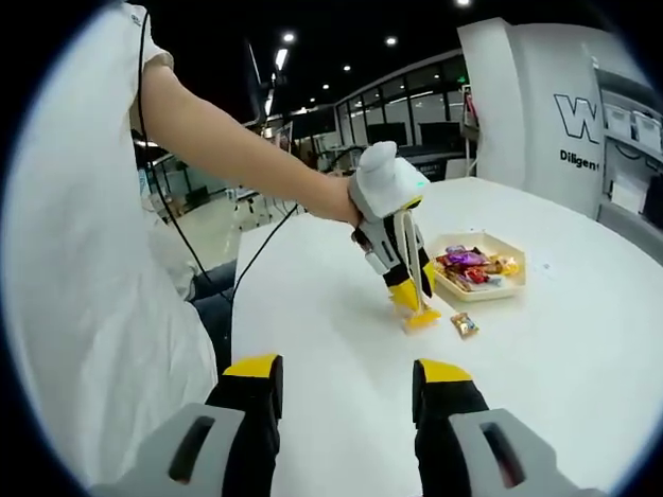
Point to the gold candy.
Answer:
(464, 325)

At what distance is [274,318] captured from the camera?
359 millimetres

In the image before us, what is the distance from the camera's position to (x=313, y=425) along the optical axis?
0.612 ft

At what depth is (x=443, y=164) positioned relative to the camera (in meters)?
2.210

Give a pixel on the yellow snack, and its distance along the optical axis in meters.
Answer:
(420,318), 0.275 meters

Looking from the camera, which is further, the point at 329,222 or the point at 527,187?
the point at 527,187

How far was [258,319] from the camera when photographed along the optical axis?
36.3 cm

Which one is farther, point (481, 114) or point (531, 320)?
point (481, 114)

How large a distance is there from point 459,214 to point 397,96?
4.416 m

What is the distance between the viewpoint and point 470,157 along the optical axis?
7.020 feet

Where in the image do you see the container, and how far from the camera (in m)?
(489, 294), 0.270 m

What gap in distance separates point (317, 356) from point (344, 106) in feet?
19.834

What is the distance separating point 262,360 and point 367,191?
19.5 cm

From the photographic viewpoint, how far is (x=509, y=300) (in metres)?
0.272

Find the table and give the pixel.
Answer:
[586, 354]

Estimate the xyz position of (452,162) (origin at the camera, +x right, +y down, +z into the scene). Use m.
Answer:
(1.366, -1.005, 2.166)

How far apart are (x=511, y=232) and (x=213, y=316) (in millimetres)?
906

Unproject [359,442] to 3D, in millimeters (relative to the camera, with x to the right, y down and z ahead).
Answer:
(25, 194, 161)

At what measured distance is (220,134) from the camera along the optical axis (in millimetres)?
224

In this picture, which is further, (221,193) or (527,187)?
(221,193)

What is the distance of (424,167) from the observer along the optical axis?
2209 mm
